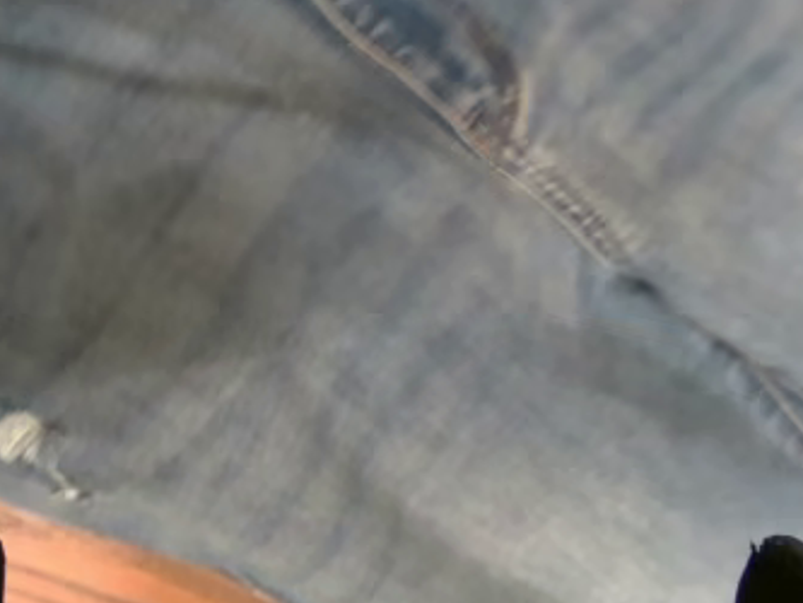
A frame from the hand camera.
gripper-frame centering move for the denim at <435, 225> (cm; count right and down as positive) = (2.0, 2.6)
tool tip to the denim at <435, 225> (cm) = 18.0
